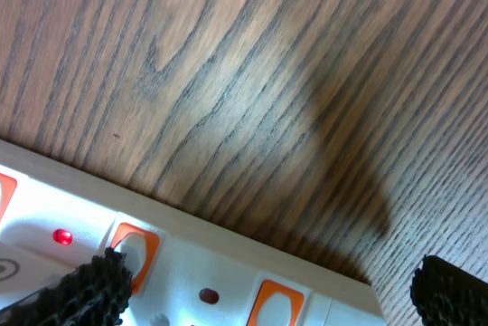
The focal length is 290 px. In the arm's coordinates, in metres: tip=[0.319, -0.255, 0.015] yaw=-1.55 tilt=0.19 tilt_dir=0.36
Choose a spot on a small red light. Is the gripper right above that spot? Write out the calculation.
Small red light: pixel (62, 235)
Spot straight below the gripper: (282, 232)
Offset right in the image ≈ -0.074 m
Offset up in the image ≈ 0.008 m
Image right, in the arm's axes = (cos(yaw), sin(yaw)) = (cos(-1.55), sin(-1.55)) = (0.021, -1.000)
Image up, in the arm's axes = (-sin(yaw), cos(yaw)) = (1.000, 0.021)
Move = offset right × image right + offset up × image up = -0.074 × (0.021, -1.000) + 0.008 × (1.000, 0.021) = (0.006, 0.074) m
Goal = tip + move = (0.319, -0.255) + (0.006, 0.074) = (0.325, -0.181) m
Length of the move = √(0.006² + 0.074²) = 0.074 m
Lined up (within 0.02 m)? 0.074 ≥ 0.02, so no
